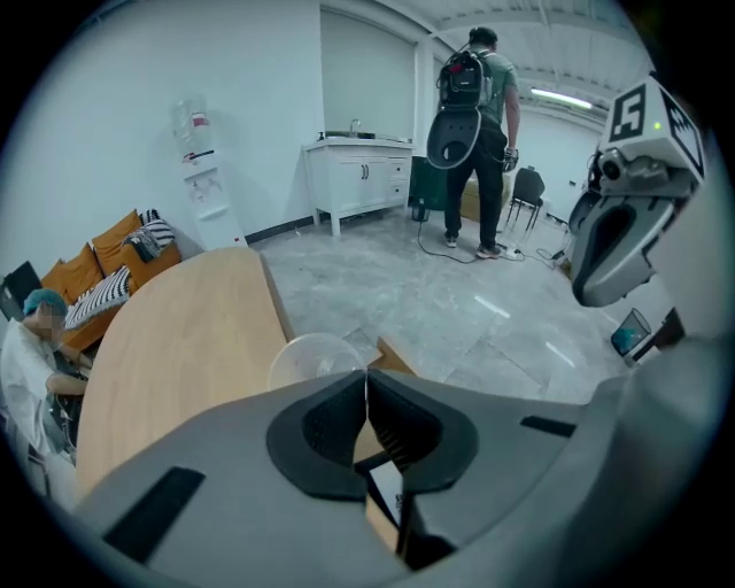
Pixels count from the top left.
depth separation pixel (x=371, y=196) to pixel (x=431, y=196) (m) ... 0.52
dist pixel (x=442, y=236) to pixel (x=366, y=300) (m) ... 1.09
depth reading for pixel (x=442, y=236) (m) ... 1.49
depth at pixel (x=500, y=278) (m) ... 1.02
pixel (x=524, y=256) depth (m) ... 1.25
range pixel (x=500, y=278) to pixel (x=431, y=196) (m) ... 1.49
